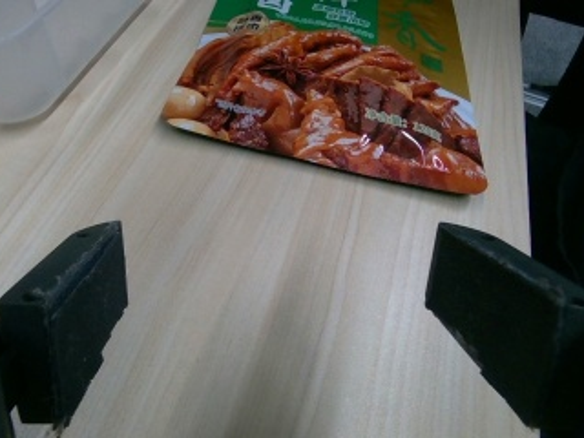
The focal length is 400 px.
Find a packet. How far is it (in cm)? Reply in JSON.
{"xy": [323, 83], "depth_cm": 20.8}
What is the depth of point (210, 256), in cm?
16.6
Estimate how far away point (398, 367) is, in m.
0.15
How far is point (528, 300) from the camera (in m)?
0.07
